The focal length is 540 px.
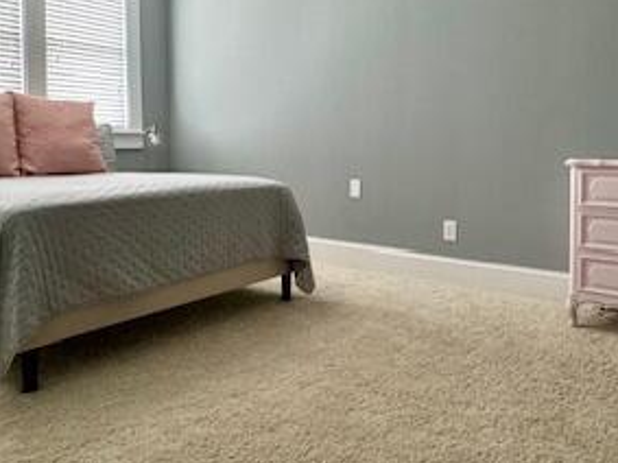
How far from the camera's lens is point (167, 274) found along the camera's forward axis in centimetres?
214

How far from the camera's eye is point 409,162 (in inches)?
125

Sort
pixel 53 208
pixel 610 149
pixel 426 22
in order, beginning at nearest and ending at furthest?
pixel 53 208
pixel 610 149
pixel 426 22

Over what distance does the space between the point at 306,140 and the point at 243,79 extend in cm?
74

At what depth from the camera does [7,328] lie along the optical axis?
5.59 feet

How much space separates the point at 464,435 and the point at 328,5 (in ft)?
8.95

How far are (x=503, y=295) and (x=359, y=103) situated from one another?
4.61ft

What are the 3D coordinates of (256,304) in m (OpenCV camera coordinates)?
(-0.26, 0.33, 2.71)

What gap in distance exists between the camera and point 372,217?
3379 millimetres

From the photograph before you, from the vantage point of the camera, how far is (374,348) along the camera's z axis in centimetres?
213

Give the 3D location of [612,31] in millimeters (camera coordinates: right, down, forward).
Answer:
(1411, -939, 2406)

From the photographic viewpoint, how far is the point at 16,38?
11.4 feet

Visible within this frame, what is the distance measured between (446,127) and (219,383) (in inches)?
74.8

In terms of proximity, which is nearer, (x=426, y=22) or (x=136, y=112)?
(x=426, y=22)

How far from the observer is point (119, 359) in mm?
2054

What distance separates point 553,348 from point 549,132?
43.7 inches

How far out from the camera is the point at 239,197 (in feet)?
7.91

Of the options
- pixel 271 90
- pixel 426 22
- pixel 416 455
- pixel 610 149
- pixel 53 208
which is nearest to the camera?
pixel 416 455

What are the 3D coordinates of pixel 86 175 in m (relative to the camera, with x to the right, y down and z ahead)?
(-1.26, -0.34, 3.05)

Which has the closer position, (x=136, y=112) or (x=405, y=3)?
(x=405, y=3)

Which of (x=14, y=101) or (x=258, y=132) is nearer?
(x=14, y=101)

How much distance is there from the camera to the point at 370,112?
3278 mm

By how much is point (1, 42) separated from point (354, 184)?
249 centimetres
